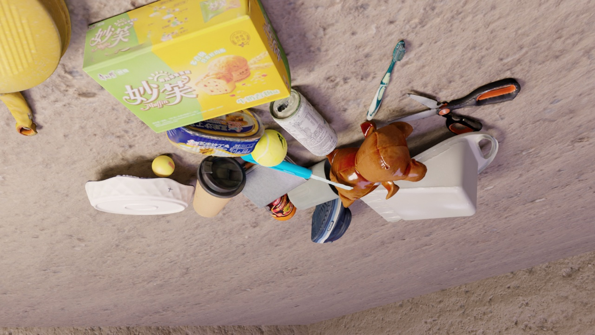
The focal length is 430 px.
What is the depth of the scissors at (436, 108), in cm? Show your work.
Edge pixels: (388, 122), (520, 85)
Actual span across the view ≈ 24.4 cm
Span in the image = √((520 - 388)² + (122 - 85)²) = 137 px
Depth = focal length · actual span / span in the image = 430 · 24.4 / 137 = 76.6 cm
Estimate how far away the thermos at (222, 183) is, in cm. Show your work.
Edge pixels: (212, 156), (212, 217)
Actual span across the view ≈ 11.8 cm
Span in the image = 217 - 156 = 61 px
Depth = focal length · actual span / span in the image = 430 · 11.8 / 61 = 83.2 cm
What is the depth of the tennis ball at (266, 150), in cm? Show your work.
Edge pixels: (280, 133), (261, 165)
Actual span across the view ≈ 6.6 cm
Span in the image = √((280 - 261)² + (165 - 133)²) = 37 px
Depth = focal length · actual span / span in the image = 430 · 6.6 / 37 = 76.7 cm
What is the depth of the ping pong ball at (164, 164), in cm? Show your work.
Edge pixels: (151, 166), (175, 166)
Actual span across the view ≈ 4.4 cm
Span in the image = 175 - 151 = 24 px
Depth = focal length · actual span / span in the image = 430 · 4.4 / 24 = 78.8 cm
